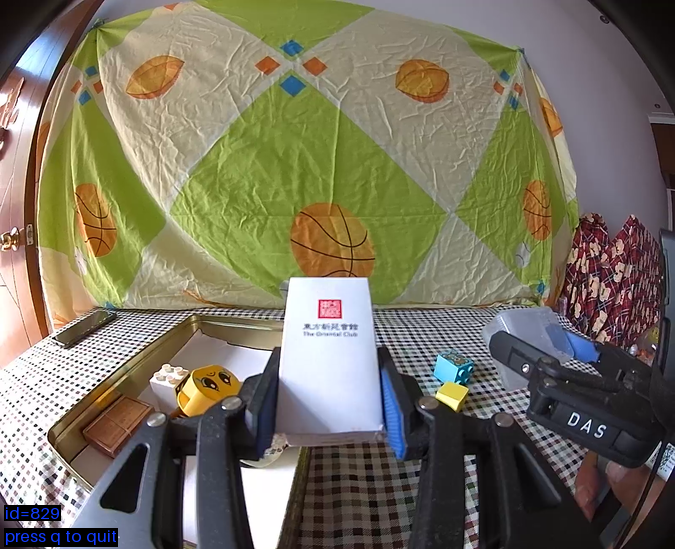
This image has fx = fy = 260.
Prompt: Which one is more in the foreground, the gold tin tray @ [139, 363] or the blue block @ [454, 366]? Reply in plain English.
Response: Looking at the gold tin tray @ [139, 363] and the blue block @ [454, 366], the camera sits closer to the gold tin tray.

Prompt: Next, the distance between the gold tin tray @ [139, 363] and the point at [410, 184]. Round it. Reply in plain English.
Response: The 3D distance between the gold tin tray @ [139, 363] and the point at [410, 184] comes to 51 centimeters.

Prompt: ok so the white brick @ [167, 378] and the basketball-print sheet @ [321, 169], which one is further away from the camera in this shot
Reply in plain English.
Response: Between the white brick @ [167, 378] and the basketball-print sheet @ [321, 169], the one lying at greater depth is the basketball-print sheet.

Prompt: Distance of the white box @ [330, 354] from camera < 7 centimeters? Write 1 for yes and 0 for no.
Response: 0

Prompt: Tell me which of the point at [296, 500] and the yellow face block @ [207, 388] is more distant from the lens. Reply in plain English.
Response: Of the point at [296, 500] and the yellow face block @ [207, 388], the one farther from the camera is the yellow face block @ [207, 388].

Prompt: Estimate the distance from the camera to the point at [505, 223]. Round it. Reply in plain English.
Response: Relative to the camera, the point at [505, 223] sits at a depth of 49 centimeters.

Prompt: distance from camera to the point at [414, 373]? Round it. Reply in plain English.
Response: In camera coordinates, the point at [414, 373] has a depth of 31 centimeters.

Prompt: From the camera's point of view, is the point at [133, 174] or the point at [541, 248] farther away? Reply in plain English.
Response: Between the point at [541, 248] and the point at [133, 174], the more distant from the lens is the point at [541, 248].

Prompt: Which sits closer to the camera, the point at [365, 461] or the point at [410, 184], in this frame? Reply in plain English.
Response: When the point at [365, 461] and the point at [410, 184] are compared by distance to the camera, the closer is the point at [365, 461].

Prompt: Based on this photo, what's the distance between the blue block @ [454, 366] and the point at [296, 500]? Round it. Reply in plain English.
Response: The 3D distance between the blue block @ [454, 366] and the point at [296, 500] comes to 23 centimeters.

